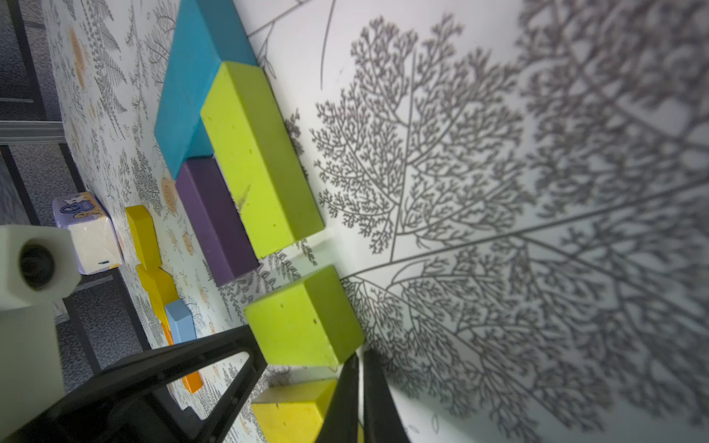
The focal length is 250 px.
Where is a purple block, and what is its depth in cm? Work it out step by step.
Position in the image: (203, 191)
Opposite edges: (189, 158), (238, 276)
Span in the image = √((238 − 189)² + (276 − 158)²) = 128 px
Actual span ≈ 6.0 cm
Depth = focal length × actual span ÷ span in the image = 250 × 6.0 ÷ 128 = 11.7 cm
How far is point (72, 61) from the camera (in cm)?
30.1
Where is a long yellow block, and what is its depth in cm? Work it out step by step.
Position in the image: (136, 213)
Opposite edges: (136, 205), (152, 267)
Span in the image = √((152 − 136)² + (267 − 205)²) = 64 px
Actual span ≈ 6.5 cm
Depth = focal length × actual span ÷ span in the image = 250 × 6.5 ÷ 64 = 25.4 cm
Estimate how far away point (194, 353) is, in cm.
11.4
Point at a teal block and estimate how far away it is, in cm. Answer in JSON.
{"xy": [210, 40], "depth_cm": 8.1}
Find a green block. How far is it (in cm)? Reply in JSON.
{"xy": [254, 153], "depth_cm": 8.1}
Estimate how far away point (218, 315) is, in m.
0.203
